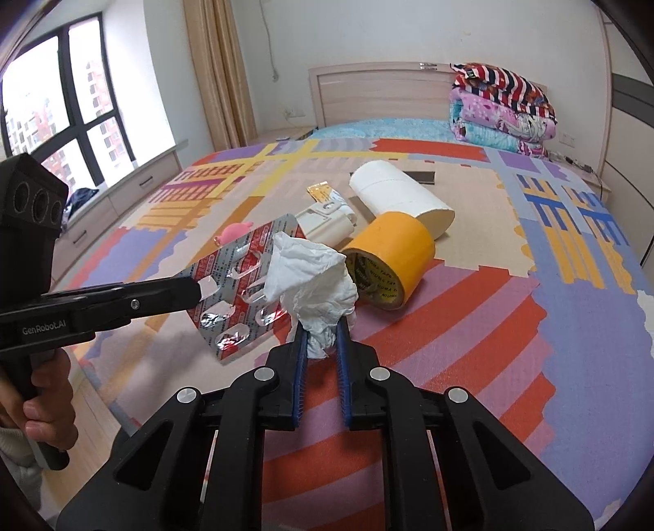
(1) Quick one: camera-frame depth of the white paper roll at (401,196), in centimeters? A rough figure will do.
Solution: 19 centimeters.
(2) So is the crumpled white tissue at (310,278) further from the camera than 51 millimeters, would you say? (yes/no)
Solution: Yes.
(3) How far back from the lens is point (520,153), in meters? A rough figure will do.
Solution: 0.99 meters.
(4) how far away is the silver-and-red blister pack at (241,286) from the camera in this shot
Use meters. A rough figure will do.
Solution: 0.15 meters.
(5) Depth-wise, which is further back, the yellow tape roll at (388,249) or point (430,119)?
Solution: Point (430,119).
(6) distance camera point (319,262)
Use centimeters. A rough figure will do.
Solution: 11 centimeters.
